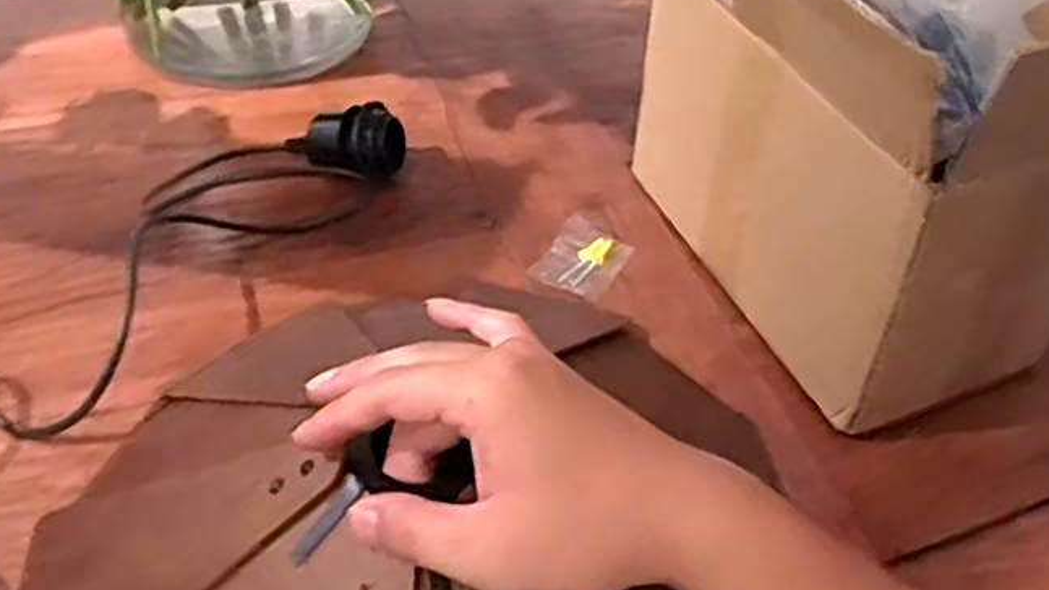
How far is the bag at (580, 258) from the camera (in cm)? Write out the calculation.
Edges: (604, 221), (551, 289)
Physical size: about 5.6 cm
Size in pixels = sqrt((604 - 551)^2 + (289 - 221)^2) = 86 px
Focal length: about 950 px
Distance from the camera = focal length * physical size / size in pixels = 950 * 5.6 / 86 = 61.9 cm
